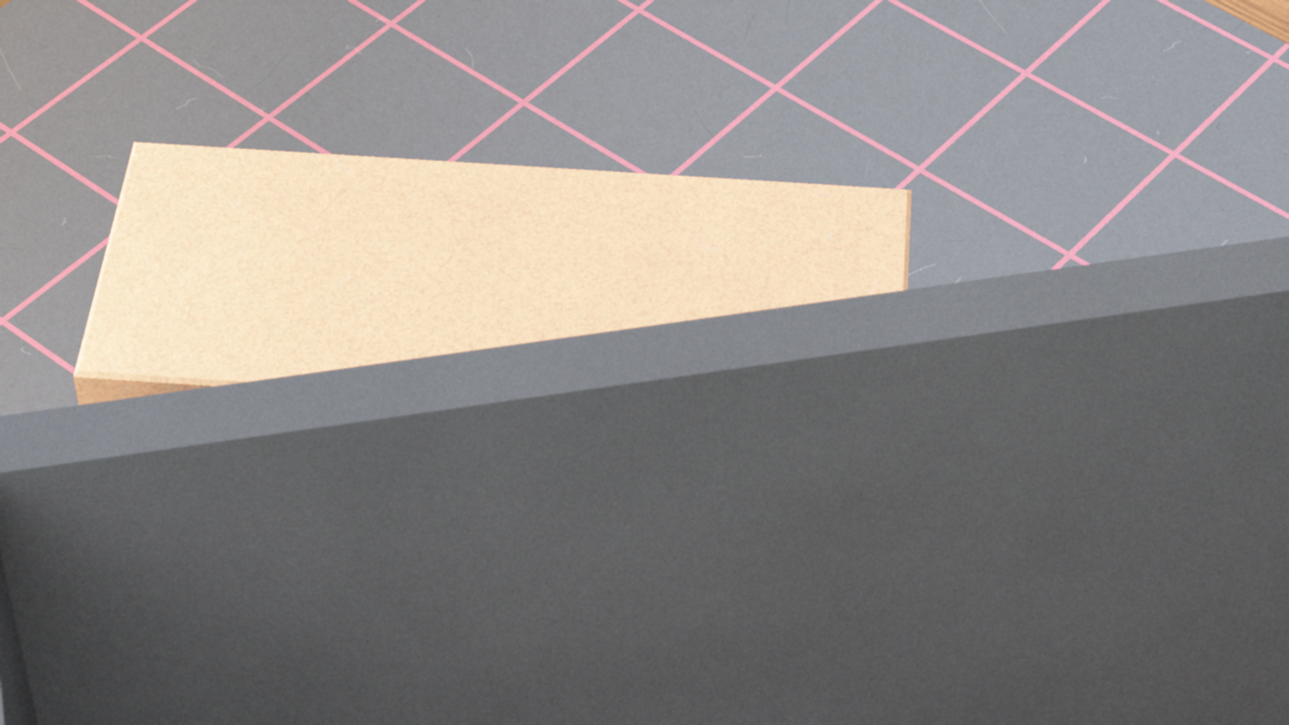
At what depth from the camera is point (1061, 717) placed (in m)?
0.484

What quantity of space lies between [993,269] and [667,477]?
12.27 inches

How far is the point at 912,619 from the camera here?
0.459 metres

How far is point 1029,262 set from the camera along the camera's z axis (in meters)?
0.728

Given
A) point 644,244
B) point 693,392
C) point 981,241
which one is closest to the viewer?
point 693,392

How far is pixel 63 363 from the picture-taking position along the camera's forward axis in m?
0.707

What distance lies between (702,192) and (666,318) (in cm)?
3.2

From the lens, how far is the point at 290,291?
59.8 cm

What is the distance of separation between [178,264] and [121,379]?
28 mm

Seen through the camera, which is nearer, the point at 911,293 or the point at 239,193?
the point at 911,293

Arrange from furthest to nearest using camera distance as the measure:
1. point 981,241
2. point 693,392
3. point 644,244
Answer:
1. point 981,241
2. point 644,244
3. point 693,392

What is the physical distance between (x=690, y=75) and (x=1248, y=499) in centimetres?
33.2

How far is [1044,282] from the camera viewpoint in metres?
0.423

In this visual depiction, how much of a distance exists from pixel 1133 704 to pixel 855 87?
302 millimetres

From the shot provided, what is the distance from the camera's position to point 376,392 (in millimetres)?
410

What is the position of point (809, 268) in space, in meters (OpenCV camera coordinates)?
(0.030, -0.017, 0.602)

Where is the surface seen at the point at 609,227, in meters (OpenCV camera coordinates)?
(-0.006, -0.024, 0.609)

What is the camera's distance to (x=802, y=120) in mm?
757

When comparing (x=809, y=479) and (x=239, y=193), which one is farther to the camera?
(x=239, y=193)

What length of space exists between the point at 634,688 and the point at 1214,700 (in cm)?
8.9

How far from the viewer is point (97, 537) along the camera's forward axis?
0.413m

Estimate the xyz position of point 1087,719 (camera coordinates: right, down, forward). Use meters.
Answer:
(0.064, 0.052, 0.485)

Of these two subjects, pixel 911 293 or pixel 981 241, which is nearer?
pixel 911 293
